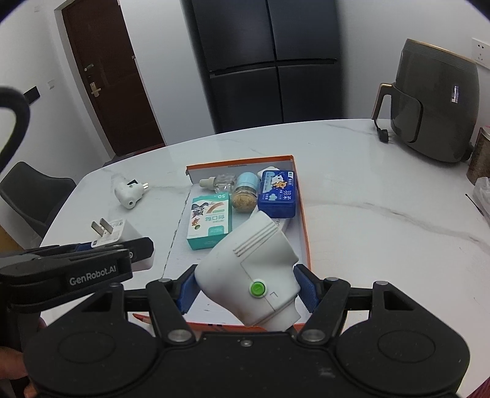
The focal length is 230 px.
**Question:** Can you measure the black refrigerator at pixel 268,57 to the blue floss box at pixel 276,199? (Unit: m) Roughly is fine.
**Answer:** Best guess: 1.18 m.

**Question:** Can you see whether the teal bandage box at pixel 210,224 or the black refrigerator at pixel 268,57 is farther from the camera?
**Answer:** Looks like the black refrigerator.

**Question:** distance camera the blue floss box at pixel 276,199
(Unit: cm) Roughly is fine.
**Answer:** It's 35 cm away.

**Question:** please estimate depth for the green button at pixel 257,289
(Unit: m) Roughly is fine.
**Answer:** Somewhere near 0.10 m.

